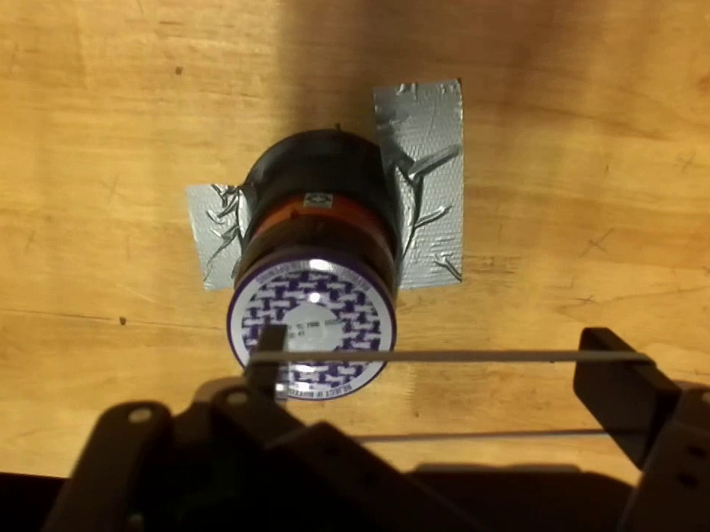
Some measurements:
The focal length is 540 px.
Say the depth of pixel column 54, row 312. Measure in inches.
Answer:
Roughly 14.1 inches.
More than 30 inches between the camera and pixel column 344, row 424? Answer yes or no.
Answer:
No.
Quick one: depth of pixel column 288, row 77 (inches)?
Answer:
Roughly 11.8 inches.
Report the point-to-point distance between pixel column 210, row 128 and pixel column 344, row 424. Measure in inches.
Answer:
Roughly 9.0 inches.
